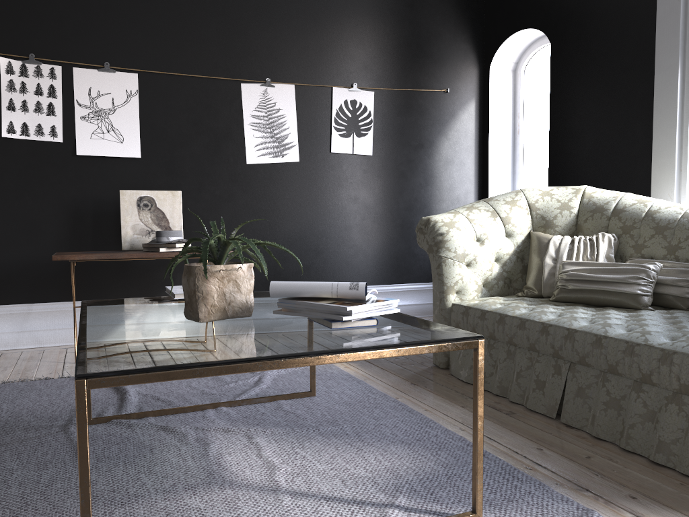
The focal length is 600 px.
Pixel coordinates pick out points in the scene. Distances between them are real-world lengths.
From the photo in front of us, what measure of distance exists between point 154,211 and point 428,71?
2869 millimetres

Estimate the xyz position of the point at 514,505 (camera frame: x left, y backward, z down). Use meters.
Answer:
(-0.53, -1.88, 0.74)

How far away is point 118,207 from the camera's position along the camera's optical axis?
4614mm

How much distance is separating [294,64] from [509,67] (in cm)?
218

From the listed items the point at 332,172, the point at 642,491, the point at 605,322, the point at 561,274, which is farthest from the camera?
the point at 332,172

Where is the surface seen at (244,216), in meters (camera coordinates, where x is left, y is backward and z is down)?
(0.84, -5.01, -0.45)

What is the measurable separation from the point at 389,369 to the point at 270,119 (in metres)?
2.50

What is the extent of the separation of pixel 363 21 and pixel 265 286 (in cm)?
250

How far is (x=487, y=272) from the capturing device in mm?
3709

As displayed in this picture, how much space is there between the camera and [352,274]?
5.44 meters

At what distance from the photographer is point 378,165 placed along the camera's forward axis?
215 inches

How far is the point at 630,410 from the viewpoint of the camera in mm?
2341

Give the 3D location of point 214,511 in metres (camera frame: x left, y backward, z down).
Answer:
(0.40, -1.85, 0.75)

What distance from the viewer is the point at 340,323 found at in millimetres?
1866

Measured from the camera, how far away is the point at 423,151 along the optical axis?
18.5 feet

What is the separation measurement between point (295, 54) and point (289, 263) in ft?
5.86

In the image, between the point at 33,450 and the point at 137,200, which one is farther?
the point at 137,200

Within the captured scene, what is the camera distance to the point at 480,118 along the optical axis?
587cm

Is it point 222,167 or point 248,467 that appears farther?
point 222,167

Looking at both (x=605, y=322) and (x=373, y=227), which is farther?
(x=373, y=227)

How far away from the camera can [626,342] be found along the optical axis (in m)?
2.40

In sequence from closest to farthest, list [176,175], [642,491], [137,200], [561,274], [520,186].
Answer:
[642,491], [561,274], [137,200], [176,175], [520,186]

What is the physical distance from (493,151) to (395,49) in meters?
1.37
